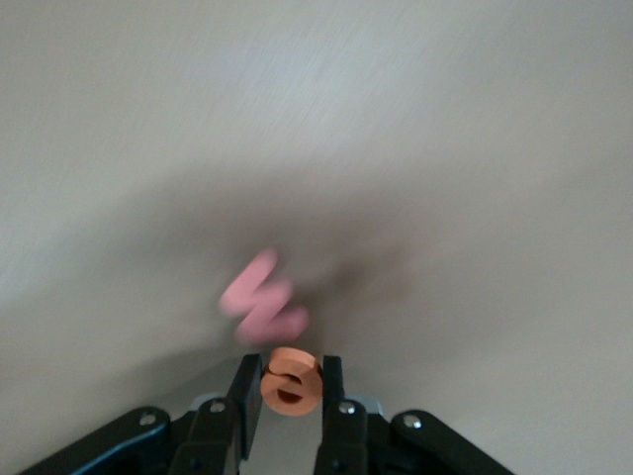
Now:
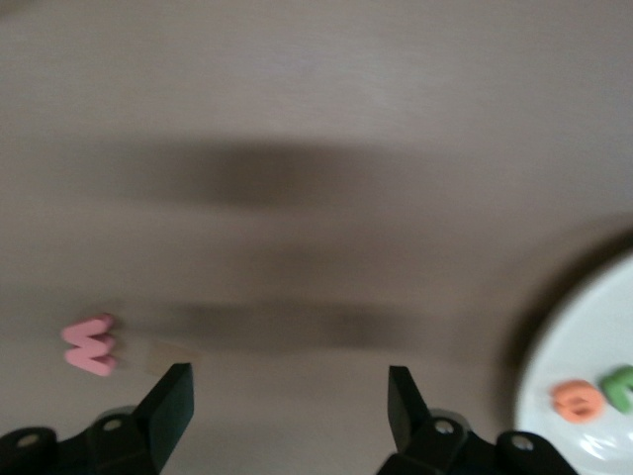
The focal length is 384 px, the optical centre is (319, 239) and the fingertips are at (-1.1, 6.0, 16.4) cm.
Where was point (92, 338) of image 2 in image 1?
[260, 291]
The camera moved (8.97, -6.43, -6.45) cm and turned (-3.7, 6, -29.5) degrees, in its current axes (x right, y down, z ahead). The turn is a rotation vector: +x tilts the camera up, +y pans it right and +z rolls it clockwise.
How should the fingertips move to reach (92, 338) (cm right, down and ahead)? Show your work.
Match in image 1: (260, 291)
Lens distortion: small
Without the rotation = (260, 291) rotated by (3.7, -6, 29.5) degrees = (208, 221)
Disparity in y = 221 - 338 = -117 px
Pixels from centre = 221 - 239 = -18 px
Depth = (focal length · move down - pixels from centre · move ahead) / disparity = (384 · (-6.43) - (-18) · (-6.45)) / (-117) = (-2469.12 - 116.1) / (-117) = -2585.22 / (-117) = 22.1 cm
Right of the camera ≈ -13.2 cm
Down from the camera ≈ 5.8 cm
From the fingertips = (right, down, depth) - fingertips = (-13.2, 5.8, 22.1) - (-1.1, 6.0, 16.4) = (-12.1, -0.2, 5.7) cm
Between the fingers? no
